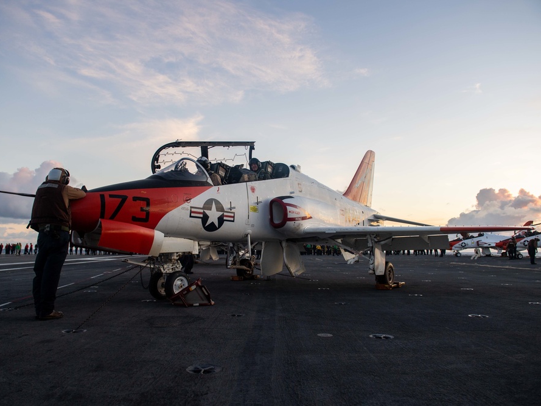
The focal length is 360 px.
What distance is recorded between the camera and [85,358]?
343 centimetres

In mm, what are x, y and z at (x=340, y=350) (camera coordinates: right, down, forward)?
(729, 1542, 3839)

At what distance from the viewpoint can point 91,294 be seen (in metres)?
8.22

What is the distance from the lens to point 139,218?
651 centimetres

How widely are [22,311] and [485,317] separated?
743cm

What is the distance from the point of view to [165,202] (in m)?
7.01

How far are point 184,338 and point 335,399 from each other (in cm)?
225

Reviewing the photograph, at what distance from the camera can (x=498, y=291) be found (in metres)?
9.37

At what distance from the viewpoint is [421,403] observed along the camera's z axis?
2501 millimetres

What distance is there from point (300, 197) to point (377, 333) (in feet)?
19.9

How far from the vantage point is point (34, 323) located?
4979mm

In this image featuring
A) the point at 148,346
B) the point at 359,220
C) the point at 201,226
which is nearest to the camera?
the point at 148,346

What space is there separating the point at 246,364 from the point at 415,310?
13.9 feet

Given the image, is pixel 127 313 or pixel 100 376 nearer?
pixel 100 376

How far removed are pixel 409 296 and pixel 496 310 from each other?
2.19 metres

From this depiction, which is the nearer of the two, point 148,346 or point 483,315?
point 148,346

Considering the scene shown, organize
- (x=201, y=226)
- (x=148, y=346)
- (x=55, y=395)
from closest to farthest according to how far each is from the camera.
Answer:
(x=55, y=395) < (x=148, y=346) < (x=201, y=226)

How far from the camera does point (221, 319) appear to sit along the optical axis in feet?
17.8

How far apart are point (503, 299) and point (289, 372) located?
674 cm

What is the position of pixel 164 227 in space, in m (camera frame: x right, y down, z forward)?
(-2.06, 0.47, 6.97)

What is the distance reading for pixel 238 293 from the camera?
29.0 feet

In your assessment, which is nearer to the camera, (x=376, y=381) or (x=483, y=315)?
(x=376, y=381)

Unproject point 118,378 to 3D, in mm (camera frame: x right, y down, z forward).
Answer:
(-1227, 1419, 2892)
